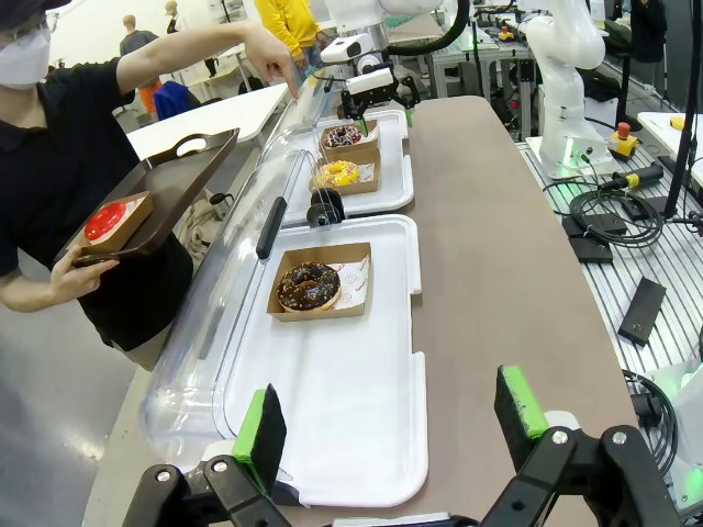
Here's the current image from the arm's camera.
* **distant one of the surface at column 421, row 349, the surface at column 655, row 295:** the surface at column 655, row 295
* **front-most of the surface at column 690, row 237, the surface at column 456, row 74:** the surface at column 690, row 237
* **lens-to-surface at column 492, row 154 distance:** 79 cm
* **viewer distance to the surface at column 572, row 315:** 47 cm
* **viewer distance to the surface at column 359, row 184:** 75 cm
